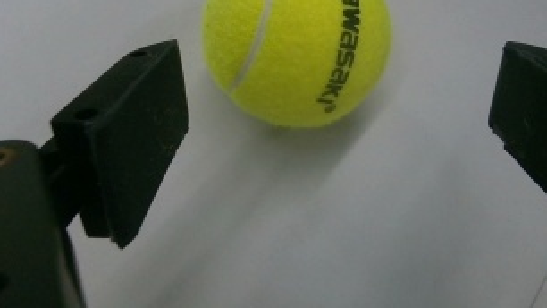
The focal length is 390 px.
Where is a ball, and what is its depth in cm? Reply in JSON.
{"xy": [299, 29], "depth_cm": 10.8}
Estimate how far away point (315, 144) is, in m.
0.156
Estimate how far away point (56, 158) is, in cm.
6.9
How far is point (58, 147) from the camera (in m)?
0.068
